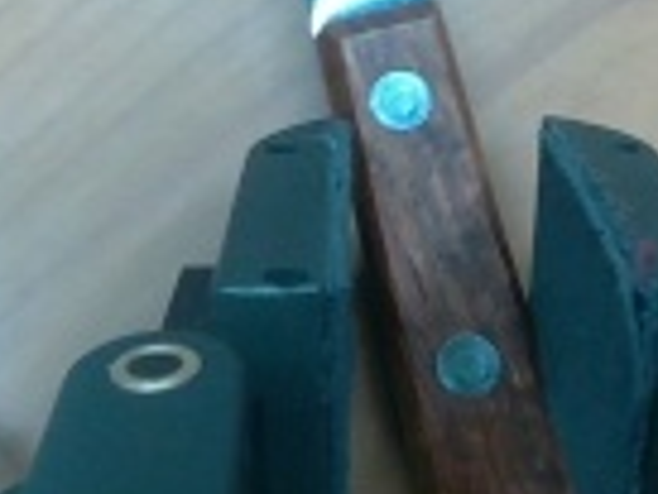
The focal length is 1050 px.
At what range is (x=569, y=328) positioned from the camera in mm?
99

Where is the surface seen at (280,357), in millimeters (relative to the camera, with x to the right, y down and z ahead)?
(-4, 9, 84)

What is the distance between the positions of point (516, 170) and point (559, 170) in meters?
0.026

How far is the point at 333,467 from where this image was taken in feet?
0.284

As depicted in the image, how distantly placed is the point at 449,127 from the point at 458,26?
0.083ft

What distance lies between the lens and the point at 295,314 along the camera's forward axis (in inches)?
3.27

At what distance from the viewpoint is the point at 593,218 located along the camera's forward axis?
0.093 meters

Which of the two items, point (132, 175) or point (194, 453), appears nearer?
point (194, 453)

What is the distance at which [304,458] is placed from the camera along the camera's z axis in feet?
0.280

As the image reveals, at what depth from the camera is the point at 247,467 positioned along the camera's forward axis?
7.1cm

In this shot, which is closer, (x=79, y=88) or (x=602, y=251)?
(x=602, y=251)

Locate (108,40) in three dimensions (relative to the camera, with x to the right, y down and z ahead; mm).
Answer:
(-27, -26, 132)

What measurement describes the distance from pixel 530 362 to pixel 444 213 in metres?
0.018

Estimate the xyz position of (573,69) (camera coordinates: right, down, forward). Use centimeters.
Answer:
(3.1, -2.3, 13.2)

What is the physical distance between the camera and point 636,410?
3.30 inches

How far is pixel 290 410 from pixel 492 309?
0.031 meters

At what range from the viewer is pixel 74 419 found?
7.3 cm

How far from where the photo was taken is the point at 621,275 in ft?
0.280

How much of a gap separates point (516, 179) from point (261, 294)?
0.053m

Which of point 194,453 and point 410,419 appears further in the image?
point 410,419
